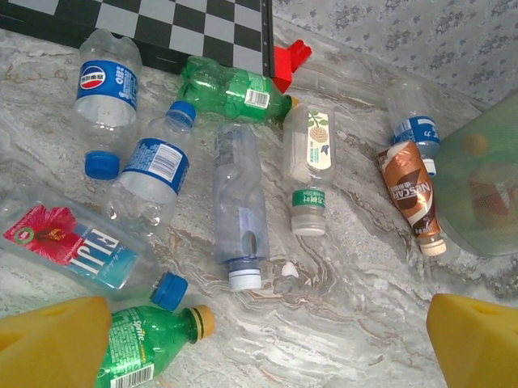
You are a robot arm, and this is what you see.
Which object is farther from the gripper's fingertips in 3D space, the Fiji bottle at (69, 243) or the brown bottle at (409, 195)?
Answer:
brown bottle
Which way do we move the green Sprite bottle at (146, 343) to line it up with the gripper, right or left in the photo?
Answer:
right
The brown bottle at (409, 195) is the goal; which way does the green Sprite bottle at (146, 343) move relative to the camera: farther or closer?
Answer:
farther
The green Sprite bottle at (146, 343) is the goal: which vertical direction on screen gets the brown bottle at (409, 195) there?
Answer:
down
